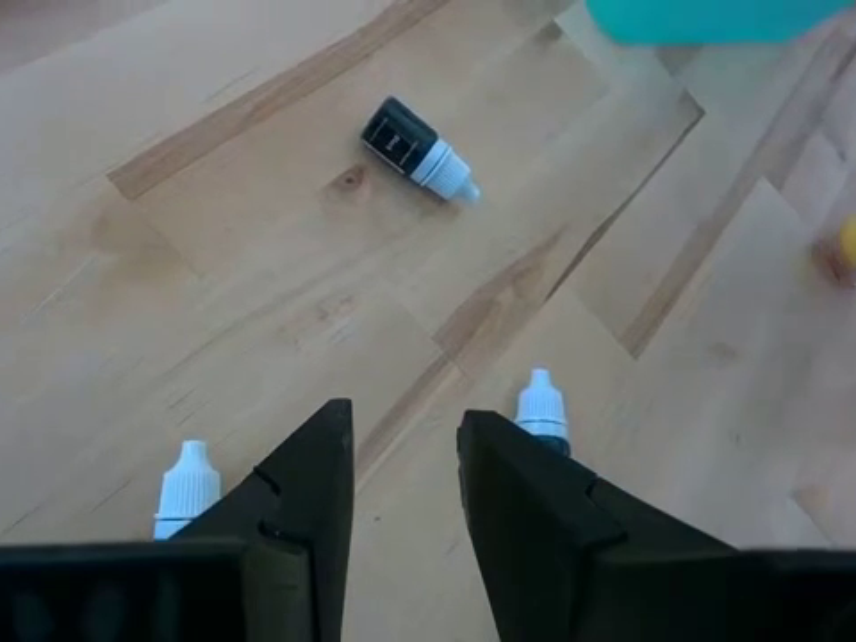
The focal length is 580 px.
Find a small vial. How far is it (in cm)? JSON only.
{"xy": [400, 136], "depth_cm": 20.6}
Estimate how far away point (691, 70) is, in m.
0.310
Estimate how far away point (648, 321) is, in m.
0.242
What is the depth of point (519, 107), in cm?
25.4
